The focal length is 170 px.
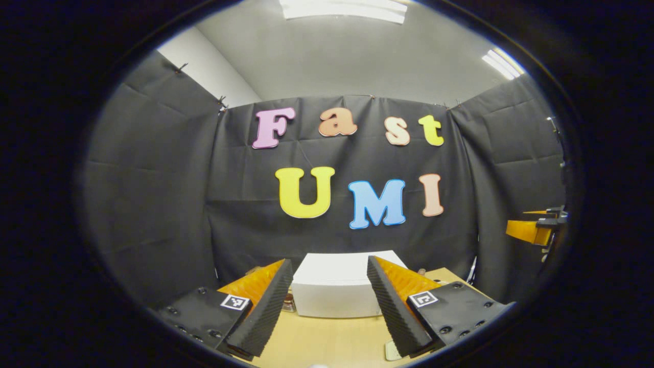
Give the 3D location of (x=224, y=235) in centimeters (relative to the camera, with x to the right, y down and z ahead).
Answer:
(-64.5, 35.1, 84.6)

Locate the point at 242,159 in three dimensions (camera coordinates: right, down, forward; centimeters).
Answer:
(-55.9, -20.9, 97.9)

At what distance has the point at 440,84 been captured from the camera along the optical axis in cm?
144.0

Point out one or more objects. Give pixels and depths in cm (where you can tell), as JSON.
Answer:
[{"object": "wooden table", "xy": [327, 340]}, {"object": "white microwave", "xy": [334, 291], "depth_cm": 46.3}]

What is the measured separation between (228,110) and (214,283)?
152.8 cm

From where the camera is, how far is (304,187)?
970mm

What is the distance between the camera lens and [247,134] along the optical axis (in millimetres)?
1014

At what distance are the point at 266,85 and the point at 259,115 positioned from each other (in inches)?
64.89

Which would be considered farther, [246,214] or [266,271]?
[246,214]

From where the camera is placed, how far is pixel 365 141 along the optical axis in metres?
1.02

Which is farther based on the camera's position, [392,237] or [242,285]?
[392,237]

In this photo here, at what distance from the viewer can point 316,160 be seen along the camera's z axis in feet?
3.30

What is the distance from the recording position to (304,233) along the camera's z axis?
0.92m

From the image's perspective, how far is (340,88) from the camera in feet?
6.79

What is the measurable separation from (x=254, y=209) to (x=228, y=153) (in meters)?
0.49

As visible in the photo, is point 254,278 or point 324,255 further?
point 324,255

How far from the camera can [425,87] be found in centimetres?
163.3

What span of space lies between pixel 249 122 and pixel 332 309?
1.36m
